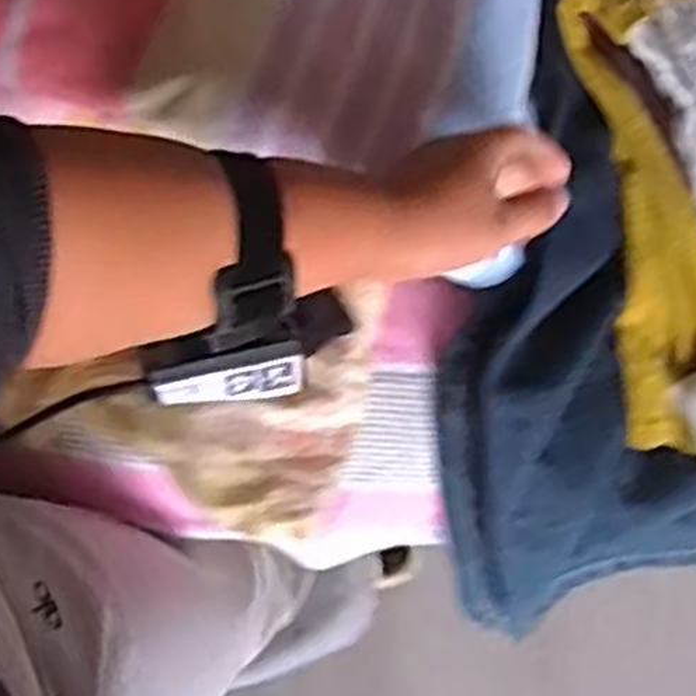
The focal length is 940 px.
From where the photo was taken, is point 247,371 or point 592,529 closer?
point 247,371

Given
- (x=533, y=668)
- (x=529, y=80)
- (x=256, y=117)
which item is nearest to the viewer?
(x=256, y=117)

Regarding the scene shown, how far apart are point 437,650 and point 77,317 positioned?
993 millimetres

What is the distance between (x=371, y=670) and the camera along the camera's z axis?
4.020 feet

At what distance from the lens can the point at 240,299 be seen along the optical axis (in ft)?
1.202

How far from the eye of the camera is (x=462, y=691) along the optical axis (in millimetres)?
1241

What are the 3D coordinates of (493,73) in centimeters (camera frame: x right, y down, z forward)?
(8.1, -15.5, 52.1)

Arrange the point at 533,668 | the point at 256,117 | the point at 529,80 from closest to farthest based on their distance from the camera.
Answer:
the point at 256,117, the point at 529,80, the point at 533,668

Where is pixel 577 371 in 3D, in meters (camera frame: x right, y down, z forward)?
(0.135, 0.010, 0.582)

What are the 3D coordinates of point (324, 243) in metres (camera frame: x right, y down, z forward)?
(-0.010, -0.043, 0.380)

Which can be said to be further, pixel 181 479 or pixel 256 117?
pixel 181 479

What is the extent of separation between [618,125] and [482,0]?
12.8 centimetres

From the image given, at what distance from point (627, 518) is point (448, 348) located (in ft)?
0.489

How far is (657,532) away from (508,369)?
0.156 meters

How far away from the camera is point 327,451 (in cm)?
59.3

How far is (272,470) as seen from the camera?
22.87 inches

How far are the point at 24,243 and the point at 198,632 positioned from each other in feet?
1.478

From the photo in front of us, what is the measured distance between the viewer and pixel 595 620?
4.039ft

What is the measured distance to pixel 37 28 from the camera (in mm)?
492

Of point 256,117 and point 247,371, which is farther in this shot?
point 256,117

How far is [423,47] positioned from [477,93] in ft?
0.133

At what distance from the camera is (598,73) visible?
1.916 ft

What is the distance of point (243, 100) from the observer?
48.1 centimetres
